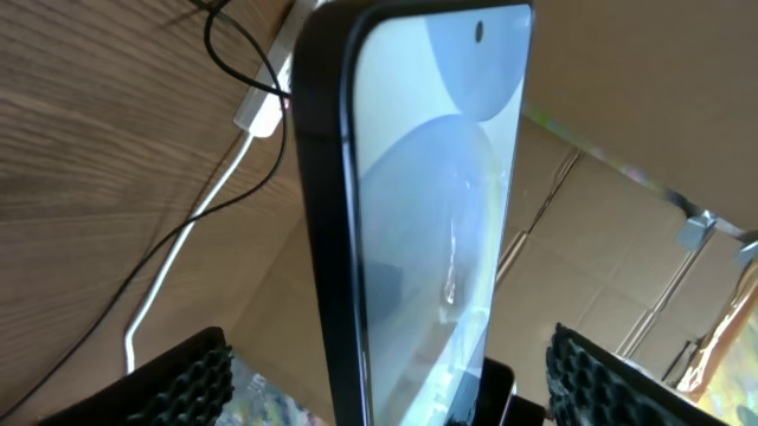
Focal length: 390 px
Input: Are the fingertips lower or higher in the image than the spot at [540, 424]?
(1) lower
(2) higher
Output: 2
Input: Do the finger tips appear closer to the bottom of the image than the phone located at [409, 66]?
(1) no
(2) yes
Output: 2
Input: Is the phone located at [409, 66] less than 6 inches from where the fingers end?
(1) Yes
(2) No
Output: 1
